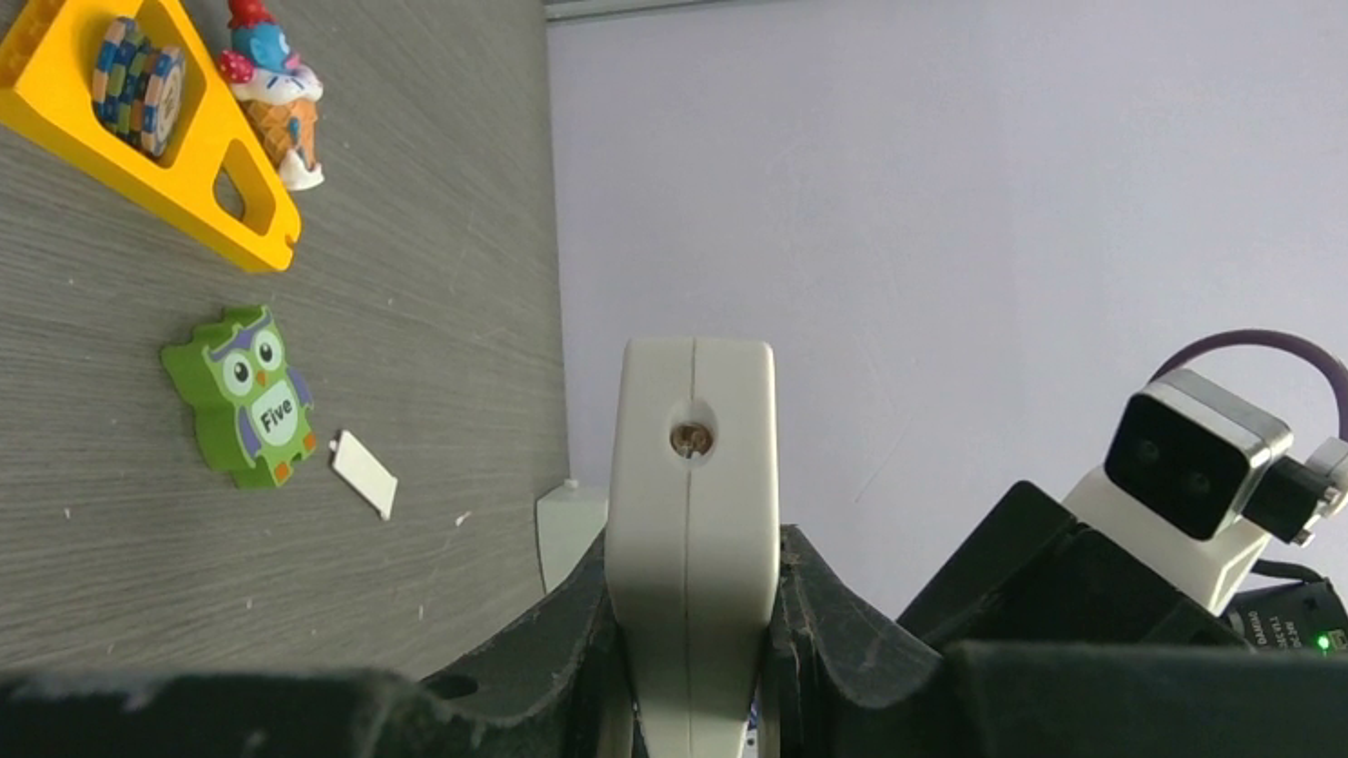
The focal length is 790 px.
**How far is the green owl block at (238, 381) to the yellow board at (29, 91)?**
11.6cm

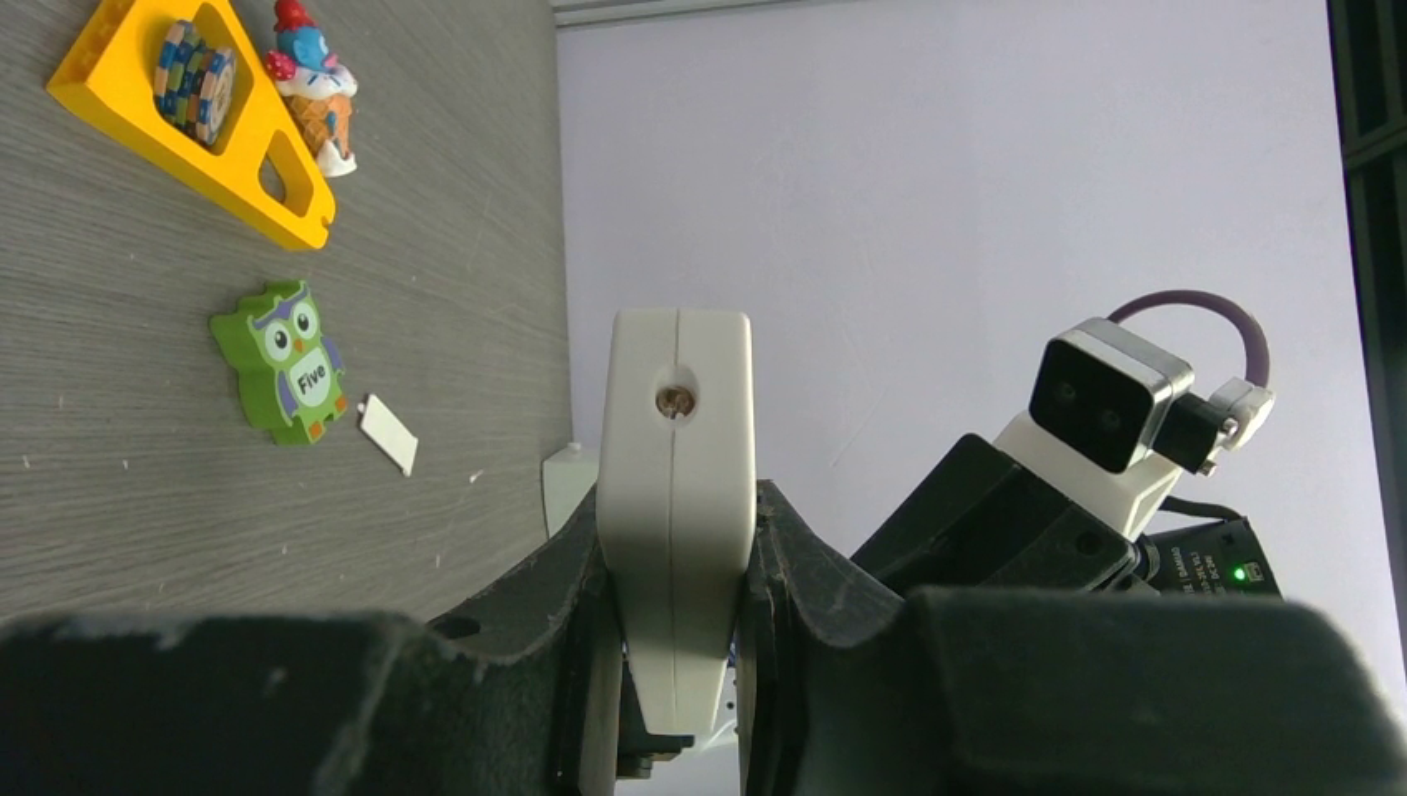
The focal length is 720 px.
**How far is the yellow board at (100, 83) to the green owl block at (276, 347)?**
11.5cm

